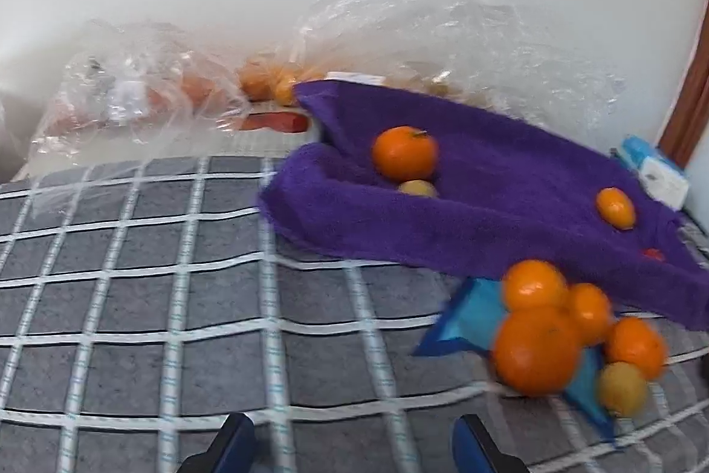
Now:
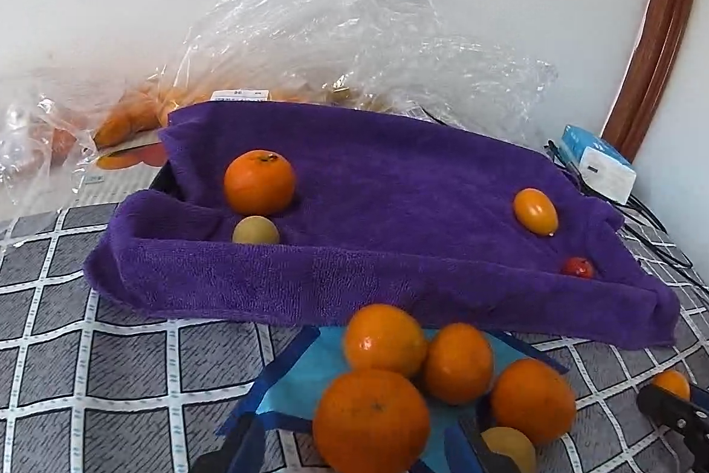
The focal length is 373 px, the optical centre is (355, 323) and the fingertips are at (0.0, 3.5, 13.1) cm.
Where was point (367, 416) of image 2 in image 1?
[547, 339]
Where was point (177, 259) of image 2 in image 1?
[374, 203]
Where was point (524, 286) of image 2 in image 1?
[626, 262]
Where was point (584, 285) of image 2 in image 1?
[665, 268]
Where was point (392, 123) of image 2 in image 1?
[495, 119]
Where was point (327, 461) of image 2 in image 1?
[506, 379]
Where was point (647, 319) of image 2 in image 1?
[705, 305]
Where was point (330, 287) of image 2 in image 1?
[493, 243]
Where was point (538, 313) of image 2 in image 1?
[631, 289]
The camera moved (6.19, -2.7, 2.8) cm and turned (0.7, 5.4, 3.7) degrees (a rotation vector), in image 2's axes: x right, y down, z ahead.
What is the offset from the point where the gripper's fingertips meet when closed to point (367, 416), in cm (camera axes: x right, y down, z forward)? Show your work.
Match in image 1: (547, 339)
Lens distortion: too large to triangulate
Depth by eye ≈ 11.6 cm
Right of the camera = (x − centre x) × depth ÷ focal length = (367 − 355) × 11.6 ÷ 373 = 0.4 cm
Down from the camera = (y − centre y) × depth ÷ focal length = (416 − 323) × 11.6 ÷ 373 = 2.9 cm
From the fingertips = (right, down, depth) − fingertips = (0.4, 2.9, 11.6) − (0.0, 3.5, 13.1) = (0.4, -0.6, -1.5) cm
Between the fingers? yes
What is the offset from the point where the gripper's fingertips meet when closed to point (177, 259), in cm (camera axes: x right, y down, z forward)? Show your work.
Match in image 1: (374, 203)
Lens distortion: too large to triangulate
Depth by eye ≈ 13.7 cm
Right of the camera ≈ -7.2 cm
Down from the camera ≈ -2.6 cm
From the fingertips = (right, down, depth) − fingertips = (-7.2, -2.6, 13.7) − (0.0, 3.5, 13.1) = (-7.2, -6.1, 0.6) cm
Between the fingers? no
